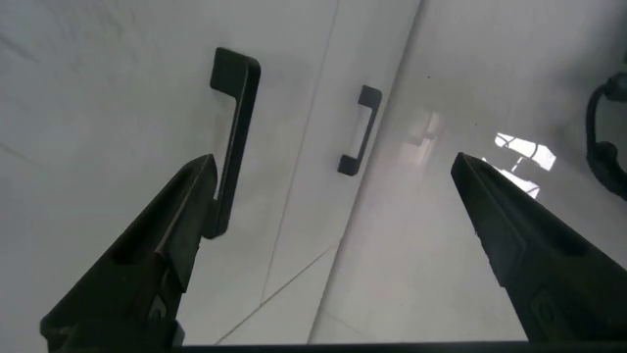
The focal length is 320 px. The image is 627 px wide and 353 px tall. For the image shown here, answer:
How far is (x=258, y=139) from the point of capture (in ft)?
0.76

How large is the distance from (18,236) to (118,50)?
0.08 meters

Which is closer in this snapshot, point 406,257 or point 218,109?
point 218,109

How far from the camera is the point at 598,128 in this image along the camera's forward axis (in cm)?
41.1

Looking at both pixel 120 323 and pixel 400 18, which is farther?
pixel 400 18

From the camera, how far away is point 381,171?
570 millimetres

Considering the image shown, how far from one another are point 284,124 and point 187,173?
0.15 meters

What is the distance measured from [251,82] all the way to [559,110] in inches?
18.20

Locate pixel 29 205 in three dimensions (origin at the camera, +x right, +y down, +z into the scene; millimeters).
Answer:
(-110, 9, 124)

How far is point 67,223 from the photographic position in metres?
0.14

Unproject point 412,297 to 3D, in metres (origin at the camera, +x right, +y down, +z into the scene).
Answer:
(0.183, 0.208, 0.567)

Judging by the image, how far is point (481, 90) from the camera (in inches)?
18.83

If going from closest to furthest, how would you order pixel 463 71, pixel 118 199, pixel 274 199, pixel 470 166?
1. pixel 470 166
2. pixel 118 199
3. pixel 274 199
4. pixel 463 71

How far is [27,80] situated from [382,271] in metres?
0.57

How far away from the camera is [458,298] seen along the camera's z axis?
528mm

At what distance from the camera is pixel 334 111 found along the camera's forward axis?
1.051ft

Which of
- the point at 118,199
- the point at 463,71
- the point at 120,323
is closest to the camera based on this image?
the point at 120,323

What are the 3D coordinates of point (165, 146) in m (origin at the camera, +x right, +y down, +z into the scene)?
(-0.076, -0.018, 0.167)

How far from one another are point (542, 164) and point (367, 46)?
318 mm

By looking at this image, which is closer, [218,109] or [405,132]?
[218,109]

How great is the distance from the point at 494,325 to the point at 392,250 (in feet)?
0.64

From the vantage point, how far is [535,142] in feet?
1.48

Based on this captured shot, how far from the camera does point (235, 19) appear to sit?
0.18 metres
